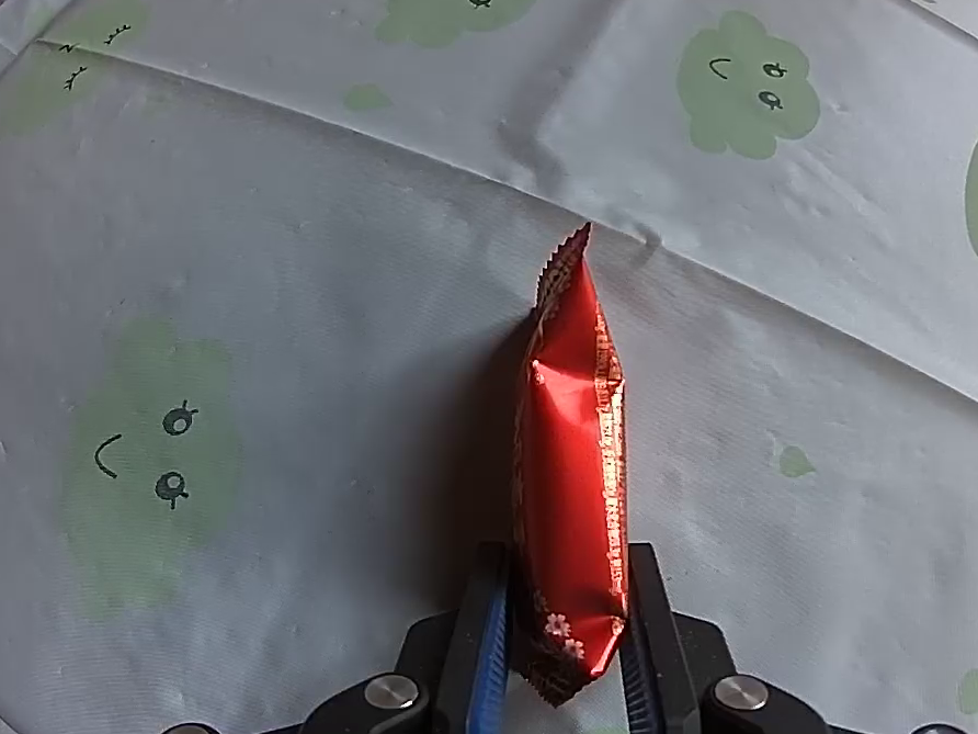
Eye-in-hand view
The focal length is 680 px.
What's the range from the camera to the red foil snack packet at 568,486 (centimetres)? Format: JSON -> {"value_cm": 10.6}
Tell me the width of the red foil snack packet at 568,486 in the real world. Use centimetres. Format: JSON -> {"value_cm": 1.8}
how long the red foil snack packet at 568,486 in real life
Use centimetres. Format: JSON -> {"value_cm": 7.9}
